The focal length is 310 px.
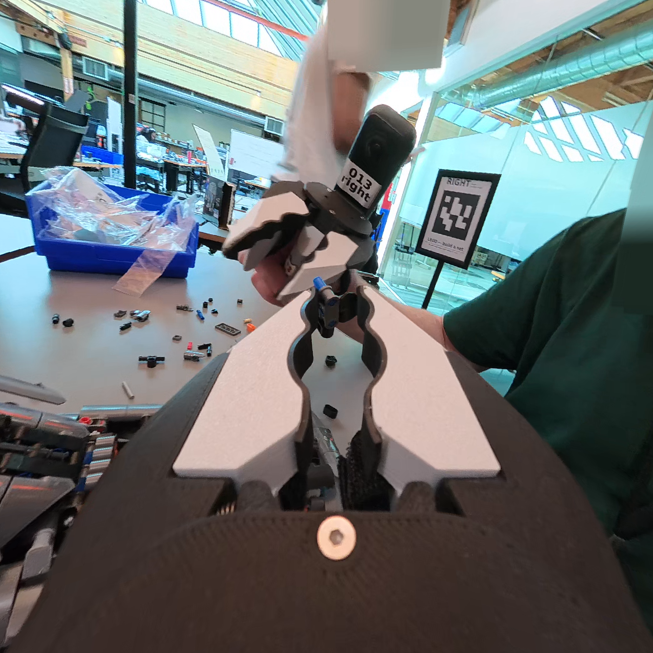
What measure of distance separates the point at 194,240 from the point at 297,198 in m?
0.364

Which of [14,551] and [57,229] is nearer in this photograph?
[14,551]

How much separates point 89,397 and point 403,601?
12.41 inches

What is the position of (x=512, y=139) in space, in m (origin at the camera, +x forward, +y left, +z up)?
(2.462, -1.540, 1.542)

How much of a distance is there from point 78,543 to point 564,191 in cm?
277.2

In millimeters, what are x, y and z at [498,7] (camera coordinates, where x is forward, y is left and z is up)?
(2757, -1595, 2955)

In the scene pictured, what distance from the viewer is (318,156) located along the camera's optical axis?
2.897 ft

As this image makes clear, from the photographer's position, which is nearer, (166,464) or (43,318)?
(166,464)

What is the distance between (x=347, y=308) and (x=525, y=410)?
325 millimetres

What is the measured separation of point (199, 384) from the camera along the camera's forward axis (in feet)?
0.278

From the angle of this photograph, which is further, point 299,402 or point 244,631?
point 299,402

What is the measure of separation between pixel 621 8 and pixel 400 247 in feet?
9.051

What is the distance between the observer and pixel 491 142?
2.688 meters

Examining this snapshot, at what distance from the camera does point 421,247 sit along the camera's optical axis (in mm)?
1225

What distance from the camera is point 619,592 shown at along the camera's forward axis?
0.045 metres

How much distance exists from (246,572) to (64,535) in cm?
15.5

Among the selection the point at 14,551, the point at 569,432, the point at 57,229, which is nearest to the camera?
the point at 14,551

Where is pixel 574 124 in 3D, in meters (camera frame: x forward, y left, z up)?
(2.032, -1.707, 1.388)

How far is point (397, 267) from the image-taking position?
14.335 feet

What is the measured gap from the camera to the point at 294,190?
263mm

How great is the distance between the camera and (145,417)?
0.213 metres

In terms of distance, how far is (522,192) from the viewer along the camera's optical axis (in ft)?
7.657

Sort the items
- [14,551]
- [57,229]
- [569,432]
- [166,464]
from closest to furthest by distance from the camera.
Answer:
[166,464], [14,551], [569,432], [57,229]
